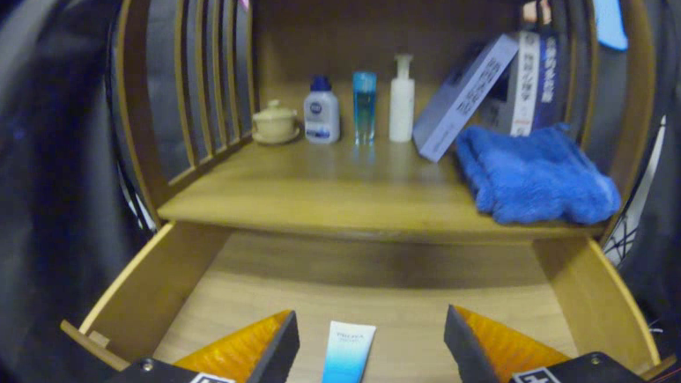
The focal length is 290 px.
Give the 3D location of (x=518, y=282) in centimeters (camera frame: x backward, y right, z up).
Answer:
(-31.5, 23.6, -13.9)

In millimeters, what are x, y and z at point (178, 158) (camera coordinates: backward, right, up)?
(-603, -385, 92)

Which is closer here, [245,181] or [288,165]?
[245,181]

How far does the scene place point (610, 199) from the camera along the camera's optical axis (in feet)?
0.658

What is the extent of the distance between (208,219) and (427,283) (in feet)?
0.910

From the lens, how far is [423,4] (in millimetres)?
423

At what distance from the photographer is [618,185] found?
20.1 centimetres

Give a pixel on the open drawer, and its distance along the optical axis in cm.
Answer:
[136,299], 22.9 cm

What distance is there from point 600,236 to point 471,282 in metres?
0.182

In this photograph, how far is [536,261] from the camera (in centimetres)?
34.6

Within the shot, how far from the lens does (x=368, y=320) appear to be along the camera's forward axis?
11.33 inches

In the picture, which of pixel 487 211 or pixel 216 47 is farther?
pixel 216 47

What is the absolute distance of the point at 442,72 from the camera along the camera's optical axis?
0.491 m

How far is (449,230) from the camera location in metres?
0.256

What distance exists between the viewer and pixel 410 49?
18.81 inches

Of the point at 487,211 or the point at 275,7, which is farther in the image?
the point at 275,7

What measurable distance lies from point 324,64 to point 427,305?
19.97 inches

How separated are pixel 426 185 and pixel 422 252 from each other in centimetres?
12.0
